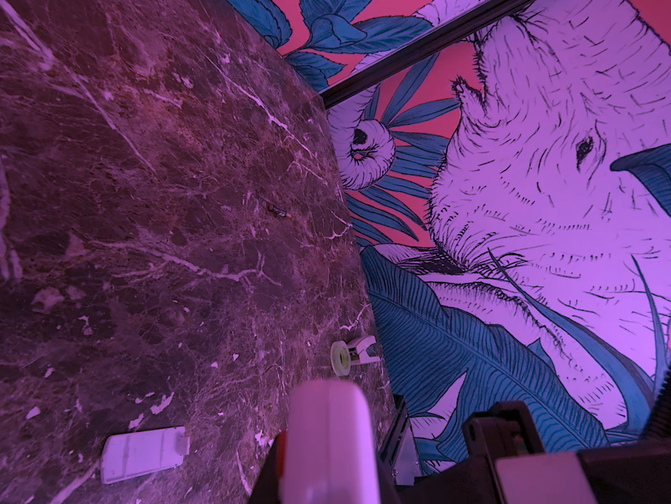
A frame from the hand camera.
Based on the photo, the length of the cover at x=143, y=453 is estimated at six centimetres.
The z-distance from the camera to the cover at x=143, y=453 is twenty-two centimetres.
